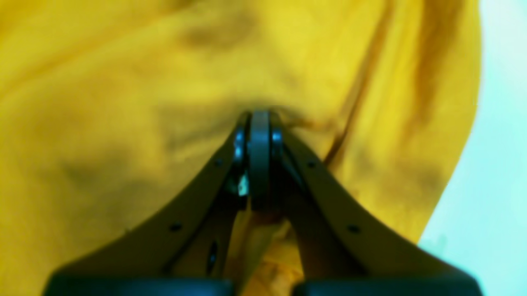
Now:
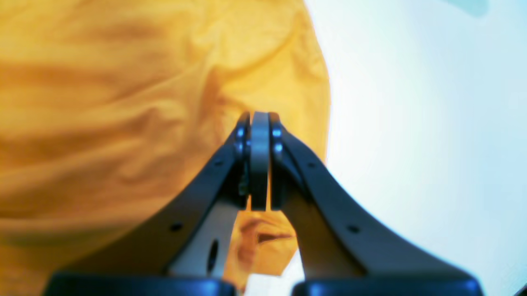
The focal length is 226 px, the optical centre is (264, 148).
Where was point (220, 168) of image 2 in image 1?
on the gripper
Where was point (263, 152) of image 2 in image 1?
moved
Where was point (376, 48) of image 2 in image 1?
out of view
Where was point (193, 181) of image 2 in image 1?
on the gripper
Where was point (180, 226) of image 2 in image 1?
on the gripper
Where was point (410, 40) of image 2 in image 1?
out of view
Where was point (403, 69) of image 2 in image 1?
out of view
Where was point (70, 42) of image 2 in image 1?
out of view
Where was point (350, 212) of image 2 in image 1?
on the gripper
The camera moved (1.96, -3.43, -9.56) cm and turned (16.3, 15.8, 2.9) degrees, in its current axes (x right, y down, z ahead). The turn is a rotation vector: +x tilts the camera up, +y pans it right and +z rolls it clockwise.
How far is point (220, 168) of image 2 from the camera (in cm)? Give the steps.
In image 1: it moves with the camera, so can't triangulate
Depth ≈ 8.2 cm
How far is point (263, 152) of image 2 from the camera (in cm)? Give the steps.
In image 1: it moved, so can't triangulate
Depth ≈ 9.1 cm
